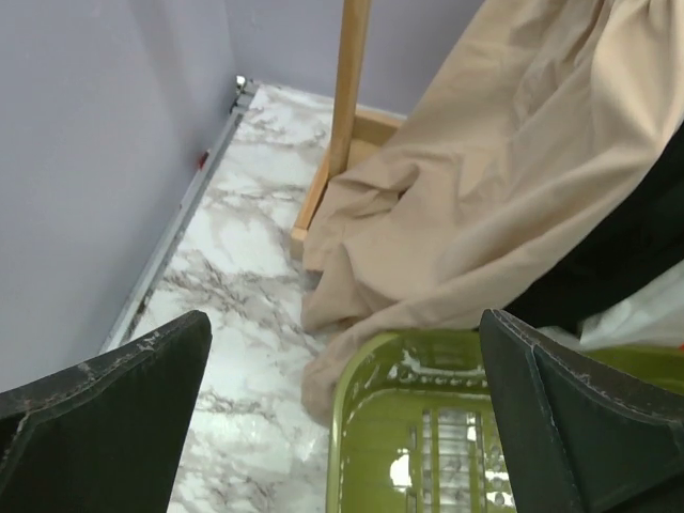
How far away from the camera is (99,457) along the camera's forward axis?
88 mm

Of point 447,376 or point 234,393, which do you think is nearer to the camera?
point 447,376

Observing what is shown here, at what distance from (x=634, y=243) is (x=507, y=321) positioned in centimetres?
17.9

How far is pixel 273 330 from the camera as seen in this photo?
555 millimetres

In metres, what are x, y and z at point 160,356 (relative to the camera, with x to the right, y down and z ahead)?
(-0.043, 0.024, 0.114)

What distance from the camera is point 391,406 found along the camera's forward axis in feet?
1.64

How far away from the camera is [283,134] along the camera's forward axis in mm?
704

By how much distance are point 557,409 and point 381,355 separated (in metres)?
0.32

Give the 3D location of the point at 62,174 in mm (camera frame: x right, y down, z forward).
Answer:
(-252, -74, 432)

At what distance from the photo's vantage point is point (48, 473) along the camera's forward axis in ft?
0.24

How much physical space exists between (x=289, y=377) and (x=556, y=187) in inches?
14.85

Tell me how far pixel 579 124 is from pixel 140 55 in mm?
439

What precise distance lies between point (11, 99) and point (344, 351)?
0.33 m

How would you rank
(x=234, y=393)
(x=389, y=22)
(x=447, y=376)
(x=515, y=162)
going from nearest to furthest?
(x=515, y=162) < (x=447, y=376) < (x=234, y=393) < (x=389, y=22)

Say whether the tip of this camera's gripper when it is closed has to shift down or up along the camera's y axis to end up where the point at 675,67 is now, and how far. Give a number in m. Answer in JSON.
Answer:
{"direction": "up", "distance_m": 0.108}

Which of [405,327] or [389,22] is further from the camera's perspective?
[389,22]

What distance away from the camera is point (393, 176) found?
0.53 metres

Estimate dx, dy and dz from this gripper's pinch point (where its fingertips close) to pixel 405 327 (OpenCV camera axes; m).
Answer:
(0.050, 0.037, 0.224)

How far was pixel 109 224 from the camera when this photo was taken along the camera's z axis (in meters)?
0.52

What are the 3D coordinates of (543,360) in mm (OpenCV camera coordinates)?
(44, 23, 97)

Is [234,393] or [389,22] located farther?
[389,22]

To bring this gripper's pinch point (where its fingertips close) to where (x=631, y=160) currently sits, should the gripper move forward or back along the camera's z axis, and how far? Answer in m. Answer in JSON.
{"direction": "forward", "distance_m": 0.058}

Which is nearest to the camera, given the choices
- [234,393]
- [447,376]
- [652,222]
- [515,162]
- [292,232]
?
[652,222]

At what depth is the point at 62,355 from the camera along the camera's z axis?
0.49 meters

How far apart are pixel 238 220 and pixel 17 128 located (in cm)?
28.1

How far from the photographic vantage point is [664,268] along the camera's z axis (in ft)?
0.88

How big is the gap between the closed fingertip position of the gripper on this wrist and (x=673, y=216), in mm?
190
